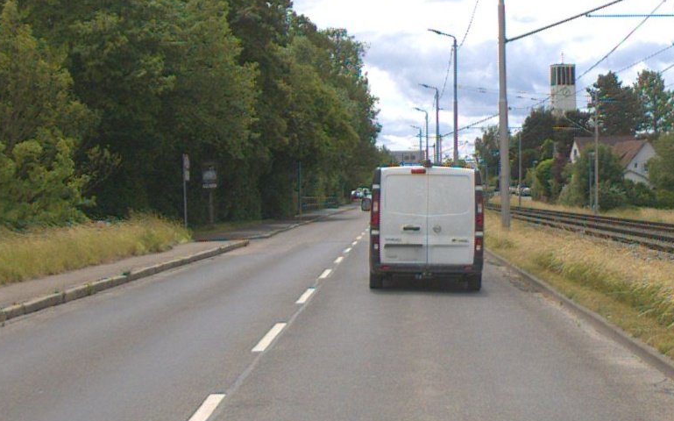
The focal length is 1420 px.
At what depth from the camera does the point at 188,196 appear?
65.3 m

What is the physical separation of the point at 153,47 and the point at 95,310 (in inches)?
1422

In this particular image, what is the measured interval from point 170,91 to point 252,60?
36.1 ft

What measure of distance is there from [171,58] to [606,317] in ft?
130

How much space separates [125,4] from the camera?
2142 inches

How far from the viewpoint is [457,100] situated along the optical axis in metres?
69.3

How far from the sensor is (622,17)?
36856 mm

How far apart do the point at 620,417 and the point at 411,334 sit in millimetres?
5924

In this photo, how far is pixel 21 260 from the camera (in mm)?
26239

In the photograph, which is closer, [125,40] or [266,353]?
[266,353]

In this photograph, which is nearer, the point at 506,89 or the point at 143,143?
the point at 506,89

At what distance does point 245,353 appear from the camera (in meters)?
13.6

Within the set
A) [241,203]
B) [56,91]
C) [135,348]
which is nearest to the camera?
[135,348]

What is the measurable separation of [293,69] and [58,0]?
97.8 feet

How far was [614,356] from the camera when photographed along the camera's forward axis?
13.5 meters

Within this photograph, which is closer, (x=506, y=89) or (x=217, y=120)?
(x=506, y=89)

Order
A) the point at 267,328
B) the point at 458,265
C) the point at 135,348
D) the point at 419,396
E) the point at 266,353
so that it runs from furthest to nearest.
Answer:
1. the point at 458,265
2. the point at 267,328
3. the point at 135,348
4. the point at 266,353
5. the point at 419,396

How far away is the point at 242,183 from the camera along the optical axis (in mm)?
73062

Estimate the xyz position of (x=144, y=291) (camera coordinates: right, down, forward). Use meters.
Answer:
(-3.23, 1.30, 24.08)

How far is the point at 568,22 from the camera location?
36992 millimetres

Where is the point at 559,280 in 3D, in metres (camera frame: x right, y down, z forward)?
(3.61, 1.08, 22.75)

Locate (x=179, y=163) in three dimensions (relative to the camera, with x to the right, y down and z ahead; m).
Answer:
(-7.09, -2.02, 64.55)

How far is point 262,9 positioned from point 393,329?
49.5 m
